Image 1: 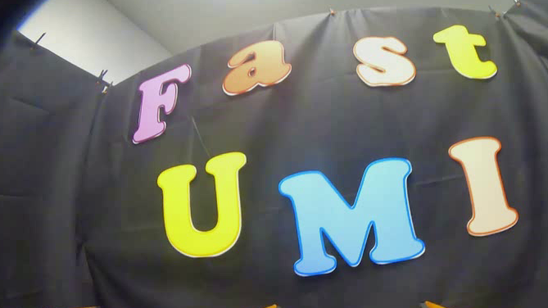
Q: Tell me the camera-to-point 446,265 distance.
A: 47.7 cm
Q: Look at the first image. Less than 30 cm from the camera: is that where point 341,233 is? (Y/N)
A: N
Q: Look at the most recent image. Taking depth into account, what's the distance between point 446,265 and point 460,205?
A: 18.2 cm
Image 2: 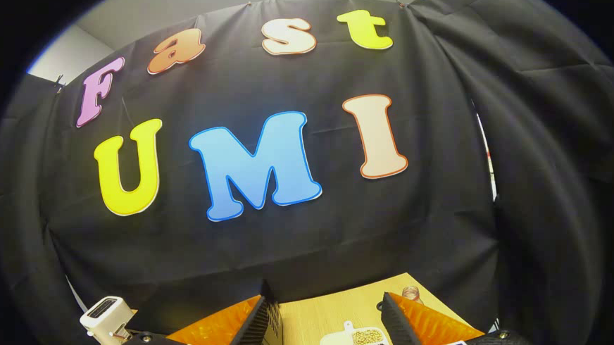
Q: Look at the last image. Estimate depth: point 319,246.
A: 61.4 cm
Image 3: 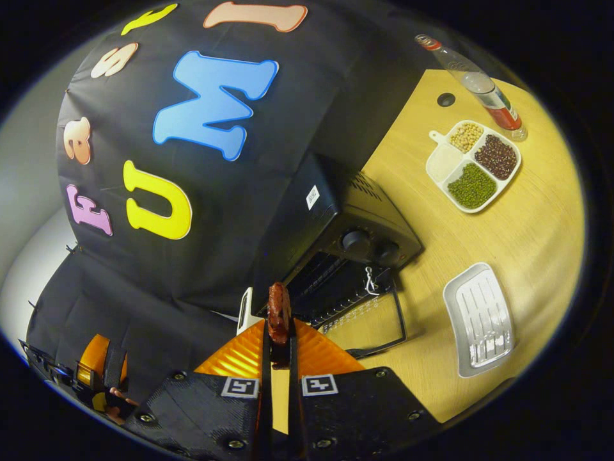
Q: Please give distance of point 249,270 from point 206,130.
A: 58.2 cm
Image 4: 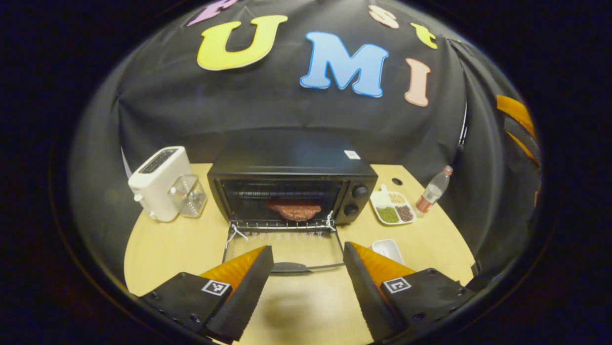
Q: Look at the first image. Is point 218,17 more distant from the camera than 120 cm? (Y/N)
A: Y
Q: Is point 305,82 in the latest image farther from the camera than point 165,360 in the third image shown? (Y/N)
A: N
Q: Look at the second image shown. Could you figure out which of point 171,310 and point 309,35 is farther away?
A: point 309,35
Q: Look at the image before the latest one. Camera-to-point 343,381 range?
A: 5.9 cm
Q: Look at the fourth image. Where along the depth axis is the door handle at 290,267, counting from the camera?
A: 25.8 cm
